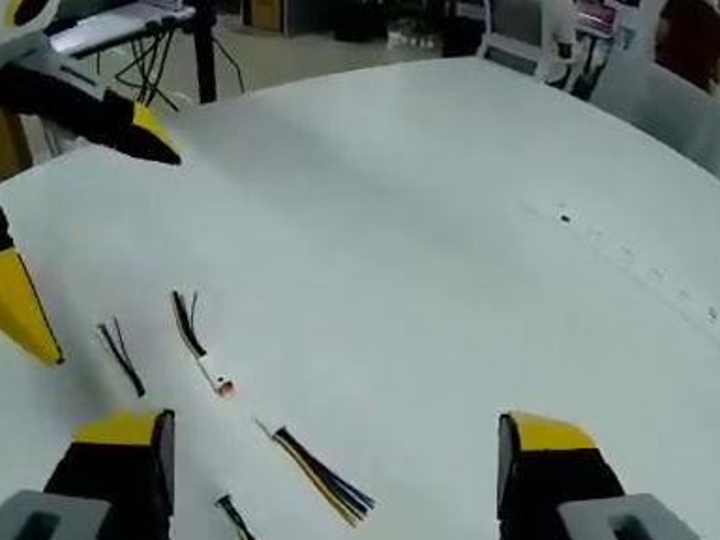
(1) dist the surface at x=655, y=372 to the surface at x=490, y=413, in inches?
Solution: About 6.3 in apart.
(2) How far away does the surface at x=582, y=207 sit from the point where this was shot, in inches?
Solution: Maybe 16.1 in.
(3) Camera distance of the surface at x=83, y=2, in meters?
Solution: I'd estimate 2.941 m.
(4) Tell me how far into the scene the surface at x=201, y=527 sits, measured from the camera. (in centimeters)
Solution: Roughly 15.7 cm.
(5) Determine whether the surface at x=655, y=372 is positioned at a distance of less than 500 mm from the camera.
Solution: yes
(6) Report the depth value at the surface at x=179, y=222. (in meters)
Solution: Roughly 0.327 m.
